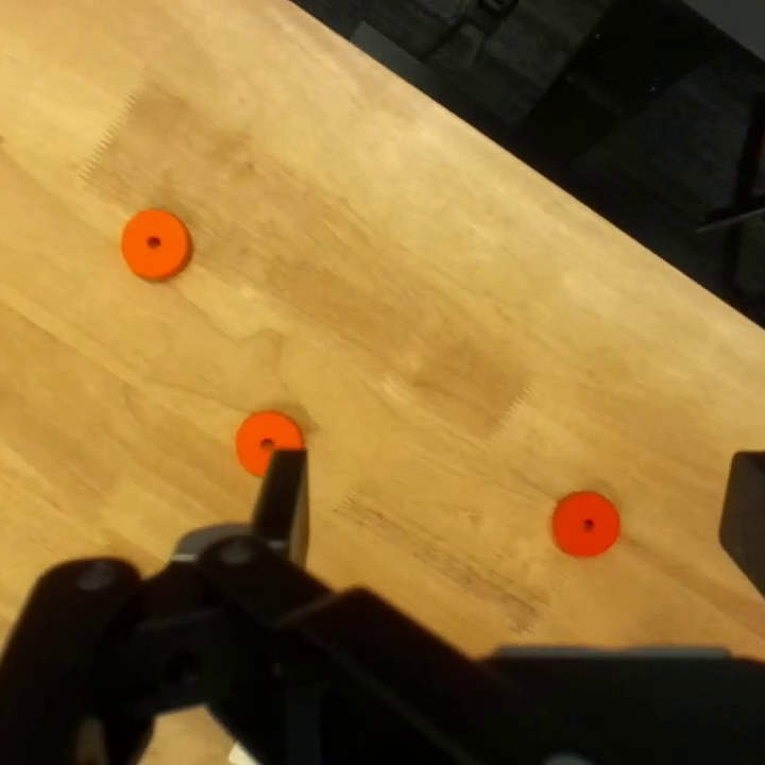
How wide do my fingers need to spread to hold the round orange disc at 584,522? About 3.8 centimeters
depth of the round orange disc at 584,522 About 44.7 centimeters
